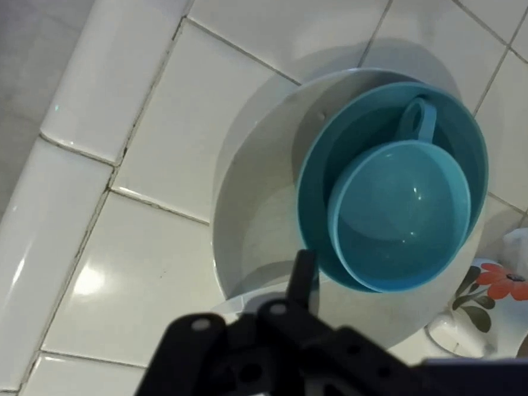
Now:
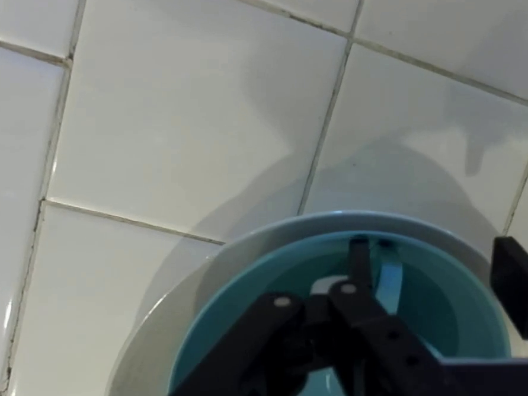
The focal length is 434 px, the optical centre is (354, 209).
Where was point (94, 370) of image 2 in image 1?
[190, 164]
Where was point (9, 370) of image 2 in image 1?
[126, 149]
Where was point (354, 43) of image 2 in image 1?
out of view
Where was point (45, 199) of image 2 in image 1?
[186, 18]
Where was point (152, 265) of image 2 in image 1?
[249, 90]
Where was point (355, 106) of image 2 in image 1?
[401, 8]
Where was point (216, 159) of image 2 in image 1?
[309, 20]
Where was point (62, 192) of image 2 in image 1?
[199, 16]
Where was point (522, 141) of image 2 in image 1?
[490, 62]
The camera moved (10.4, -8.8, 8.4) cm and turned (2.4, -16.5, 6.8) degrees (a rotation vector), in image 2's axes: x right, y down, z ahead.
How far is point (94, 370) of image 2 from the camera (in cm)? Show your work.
In image 1: (190, 164)
Lens distortion: small
Corrected for the turn = (190, 164) rotated by (-2.4, 16.5, -6.8) degrees = (319, 196)
Shift in x = 319 − 94 = 225 px
Pixels from centre = 319 − 354 = -35 px
Depth = (focal length × move right − pixels from centre × move ahead) / shift = (434 × 10.4 − (-35) × 8.4) / 225 = (4513.6 − (-294)) / 225 = 4807.6 / 225 = 21.4 cm
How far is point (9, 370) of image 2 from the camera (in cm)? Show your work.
In image 1: (126, 149)
Lens distortion: small
Corrected for the turn = (126, 149) rotated by (-2.4, 16.5, -6.8) degrees = (264, 190)
Shift in x = 264 − 9 = 255 px
Pixels from centre = 264 − 354 = -90 px
Depth = (focal length × move right − pixels from centre × move ahead) / shift = (434 × 10.4 − (-90) × 8.4) / 255 = (4513.6 − (-756)) / 255 = 5269.6 / 255 = 20.7 cm
